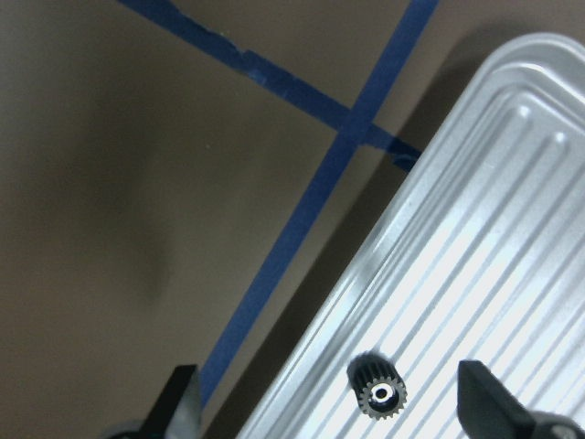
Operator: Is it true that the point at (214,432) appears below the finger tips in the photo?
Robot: Yes.
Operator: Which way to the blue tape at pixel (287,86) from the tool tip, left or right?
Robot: From what I can see, left.
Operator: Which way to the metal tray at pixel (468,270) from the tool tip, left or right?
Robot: From what I can see, right.
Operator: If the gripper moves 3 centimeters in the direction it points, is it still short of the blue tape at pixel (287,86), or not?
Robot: no
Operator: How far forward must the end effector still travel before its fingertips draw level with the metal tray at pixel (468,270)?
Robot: Around 0.028 meters to go.
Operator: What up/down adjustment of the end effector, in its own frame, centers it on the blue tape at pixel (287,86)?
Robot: Move 0.110 meters up.
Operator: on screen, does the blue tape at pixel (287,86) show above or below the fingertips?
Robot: In the photo, the blue tape at pixel (287,86) is above the fingertips.
